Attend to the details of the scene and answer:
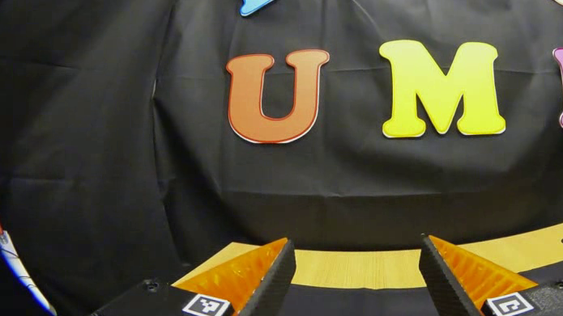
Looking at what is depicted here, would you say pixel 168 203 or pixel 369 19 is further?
pixel 168 203

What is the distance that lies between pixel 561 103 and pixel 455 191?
0.428m

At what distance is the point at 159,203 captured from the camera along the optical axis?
748mm

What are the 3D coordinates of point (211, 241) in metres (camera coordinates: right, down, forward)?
(-0.230, 0.284, 0.740)

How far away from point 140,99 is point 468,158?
0.934 m

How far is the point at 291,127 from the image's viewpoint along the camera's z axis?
620 millimetres

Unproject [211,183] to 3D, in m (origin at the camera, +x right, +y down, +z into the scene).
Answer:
(-0.196, 0.079, 0.700)

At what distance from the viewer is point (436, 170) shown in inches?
20.05

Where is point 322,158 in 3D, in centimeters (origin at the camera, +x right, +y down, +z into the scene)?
(9.3, 0.0, 59.5)

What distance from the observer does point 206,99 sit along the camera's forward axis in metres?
0.694

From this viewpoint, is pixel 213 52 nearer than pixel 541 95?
No

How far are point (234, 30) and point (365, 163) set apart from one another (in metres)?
0.561

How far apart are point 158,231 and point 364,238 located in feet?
2.019

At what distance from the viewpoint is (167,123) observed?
73.2 cm

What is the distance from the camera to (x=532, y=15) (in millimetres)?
340

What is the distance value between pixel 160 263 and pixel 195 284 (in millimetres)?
788

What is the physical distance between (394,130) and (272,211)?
37.2 centimetres

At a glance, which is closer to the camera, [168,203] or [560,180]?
[560,180]

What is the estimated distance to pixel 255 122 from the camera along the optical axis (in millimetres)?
651

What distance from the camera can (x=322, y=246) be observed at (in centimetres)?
61.6

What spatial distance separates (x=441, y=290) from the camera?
0.082m
